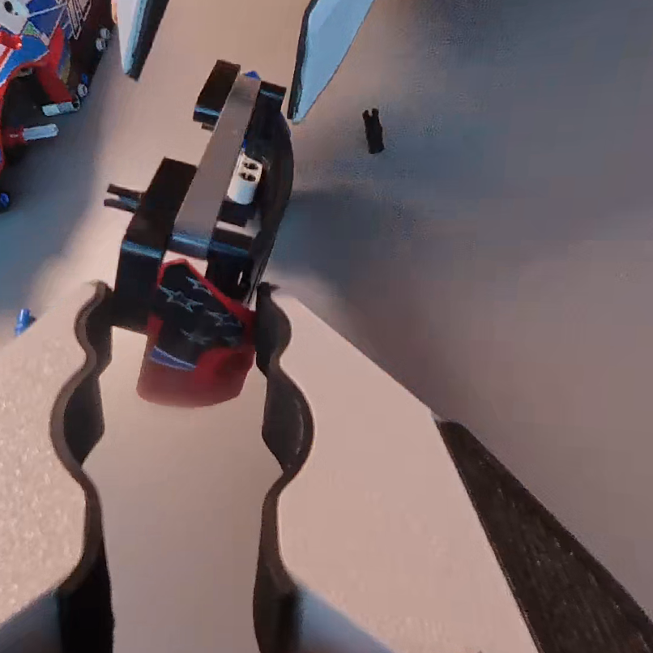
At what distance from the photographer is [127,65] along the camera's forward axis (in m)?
0.190

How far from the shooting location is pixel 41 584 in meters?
0.064

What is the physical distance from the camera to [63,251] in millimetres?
239

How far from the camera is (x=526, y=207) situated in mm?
212

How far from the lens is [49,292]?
229 mm

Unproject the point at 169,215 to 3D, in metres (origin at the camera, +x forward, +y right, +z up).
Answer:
(0.128, -0.033, 0.022)

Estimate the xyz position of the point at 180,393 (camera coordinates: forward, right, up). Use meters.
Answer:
(0.139, -0.034, -0.015)

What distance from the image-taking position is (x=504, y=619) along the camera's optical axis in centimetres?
7.2

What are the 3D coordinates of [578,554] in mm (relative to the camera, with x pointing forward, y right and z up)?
(82, 27, -26)

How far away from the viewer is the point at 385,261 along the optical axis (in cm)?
21.1

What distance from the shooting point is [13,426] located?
8.5cm

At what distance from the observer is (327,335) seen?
0.116 meters
